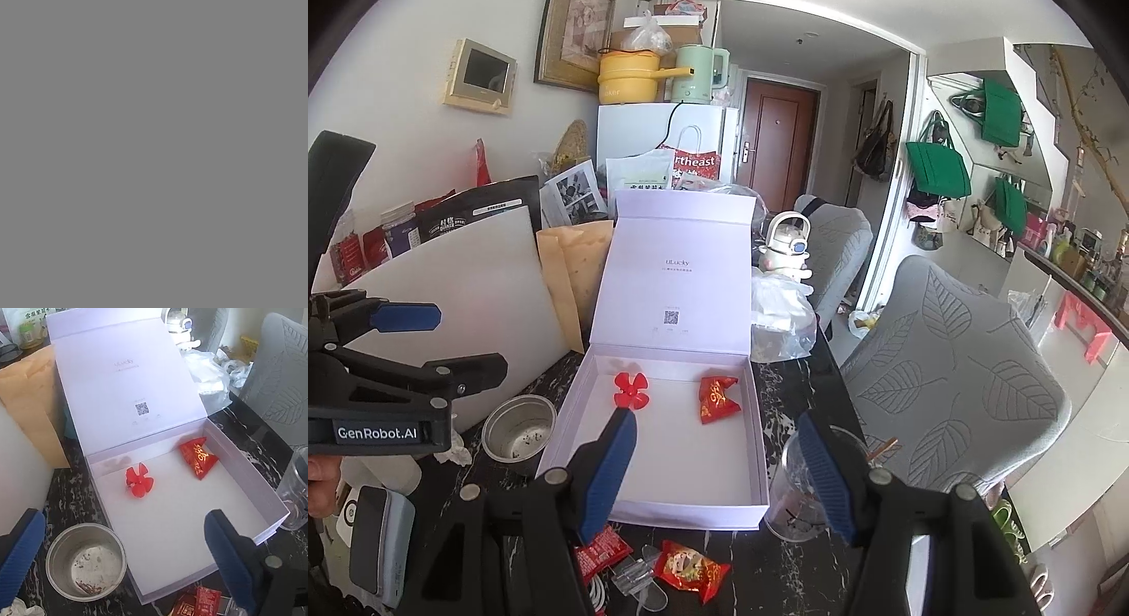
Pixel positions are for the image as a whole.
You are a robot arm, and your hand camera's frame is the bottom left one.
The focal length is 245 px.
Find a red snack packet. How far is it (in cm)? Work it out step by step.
Pixel: (197, 457)
Edges: (189, 440), (209, 471)
Size in the image = sqrt((209 - 189)^2 + (471 - 440)^2) = 37 px
Real size ≈ 6.2 cm
Depth = focal length * real size / size in the image = 245 * 6.2 / 37 = 41.1 cm
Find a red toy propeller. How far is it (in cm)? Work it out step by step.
Pixel: (138, 481)
Edges: (130, 467), (146, 494)
Size in the image = sqrt((146 - 130)^2 + (494 - 467)^2) = 31 px
Real size ≈ 5.0 cm
Depth = focal length * real size / size in the image = 245 * 5.0 / 31 = 39.5 cm
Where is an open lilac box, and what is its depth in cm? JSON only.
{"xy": [273, 501], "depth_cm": 29.6}
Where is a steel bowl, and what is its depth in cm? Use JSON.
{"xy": [87, 561], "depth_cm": 30.4}
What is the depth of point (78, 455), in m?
0.451
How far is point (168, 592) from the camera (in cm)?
25.2
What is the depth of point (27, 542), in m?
0.090
